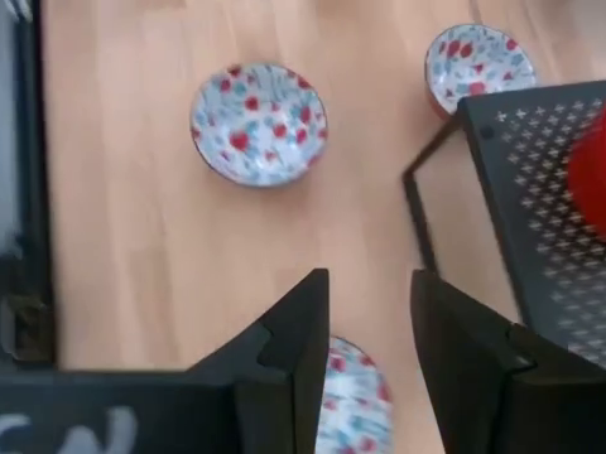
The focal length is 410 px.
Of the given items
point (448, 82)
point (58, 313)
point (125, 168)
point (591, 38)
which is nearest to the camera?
point (58, 313)

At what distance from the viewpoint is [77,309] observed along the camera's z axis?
1.234ft

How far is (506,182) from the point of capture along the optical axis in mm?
264

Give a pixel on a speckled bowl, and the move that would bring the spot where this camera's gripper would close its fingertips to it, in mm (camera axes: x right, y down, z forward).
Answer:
(352, 391), offset (25, 126, 247)

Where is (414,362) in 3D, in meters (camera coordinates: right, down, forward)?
(0.107, 0.130, 0.382)

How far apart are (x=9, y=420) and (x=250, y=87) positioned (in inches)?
15.48

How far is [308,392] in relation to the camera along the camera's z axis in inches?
2.70

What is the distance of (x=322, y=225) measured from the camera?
1.337 ft

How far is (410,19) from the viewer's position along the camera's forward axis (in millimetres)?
473

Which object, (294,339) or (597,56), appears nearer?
(294,339)

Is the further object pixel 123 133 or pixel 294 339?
pixel 123 133

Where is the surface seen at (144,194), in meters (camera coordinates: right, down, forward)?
(-0.151, -0.031, 0.403)

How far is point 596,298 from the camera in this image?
0.250m

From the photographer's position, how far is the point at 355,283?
1.300 ft

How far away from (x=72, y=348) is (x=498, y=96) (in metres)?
0.403

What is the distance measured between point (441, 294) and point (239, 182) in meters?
0.285

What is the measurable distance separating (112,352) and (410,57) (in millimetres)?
432

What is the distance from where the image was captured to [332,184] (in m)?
0.418
